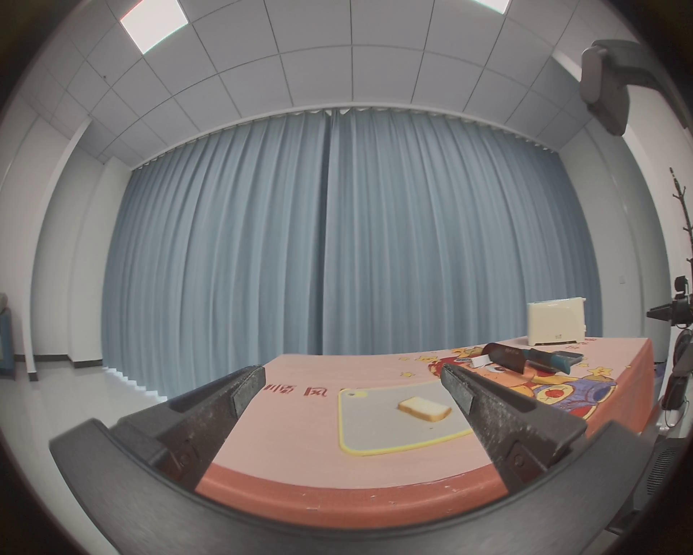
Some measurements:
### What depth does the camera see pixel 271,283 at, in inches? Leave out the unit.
49.7

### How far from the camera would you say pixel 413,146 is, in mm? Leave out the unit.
1452

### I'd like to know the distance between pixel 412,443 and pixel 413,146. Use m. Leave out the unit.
1.964

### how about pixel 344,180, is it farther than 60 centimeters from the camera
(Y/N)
Y

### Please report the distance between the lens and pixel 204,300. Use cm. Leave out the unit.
125.0

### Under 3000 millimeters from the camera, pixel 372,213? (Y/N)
Y

